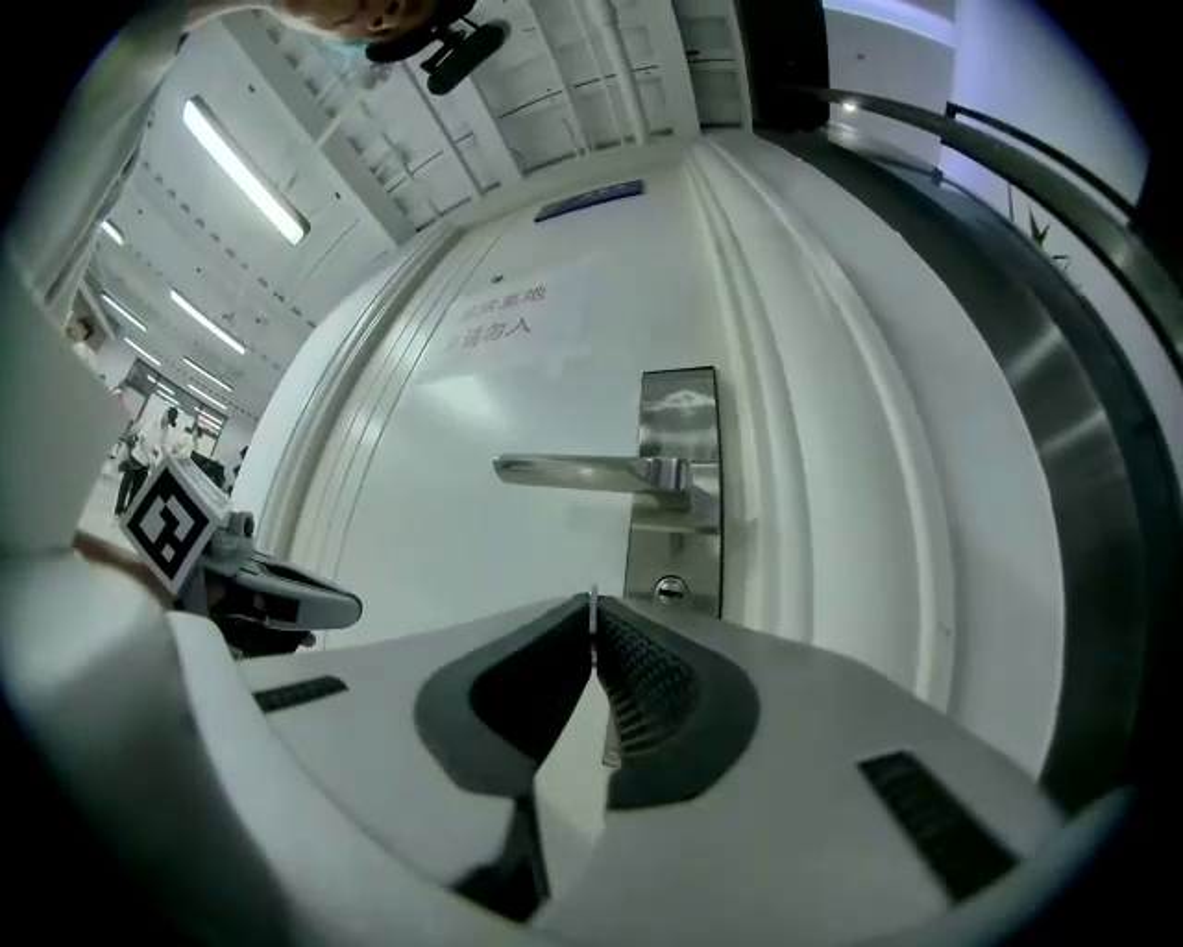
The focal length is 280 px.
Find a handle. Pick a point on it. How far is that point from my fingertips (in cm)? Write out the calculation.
Where the fingertips would meet: pixel (577, 597), depth ≈ 10.7 cm
Handle: pixel (588, 472), depth ≈ 17.7 cm
Ahead = object depth - fingertip depth = 17.7 - 10.7 = 7.0 cm
Right of the fingertips ≈ 0.3 cm
Down from the fingertips ≈ -4.9 cm
Total distance = sqrt(ahead^2 + right^2 + down^2) = sqrt(7.0^2 + 0.3^2 + (-4.9)^2) = 8.5 cm
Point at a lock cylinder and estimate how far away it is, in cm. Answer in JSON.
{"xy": [670, 590], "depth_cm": 18.6}
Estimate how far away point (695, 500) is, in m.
0.207
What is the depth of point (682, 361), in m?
0.275
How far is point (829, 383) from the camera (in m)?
0.169
